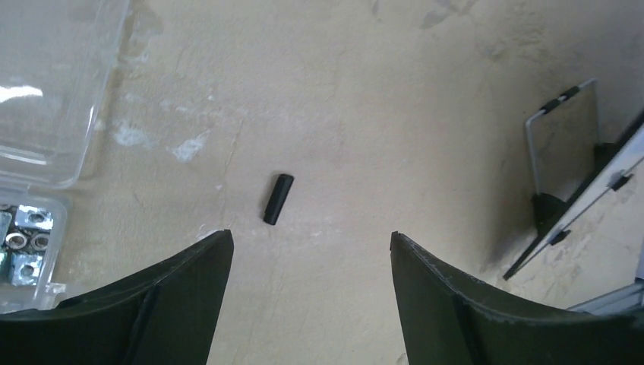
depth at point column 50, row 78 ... 18.7 cm
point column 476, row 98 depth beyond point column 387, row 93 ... 5.2 cm
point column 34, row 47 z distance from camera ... 18.2 cm
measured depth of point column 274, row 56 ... 24.4 cm
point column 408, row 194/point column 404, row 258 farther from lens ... Point column 408, row 194
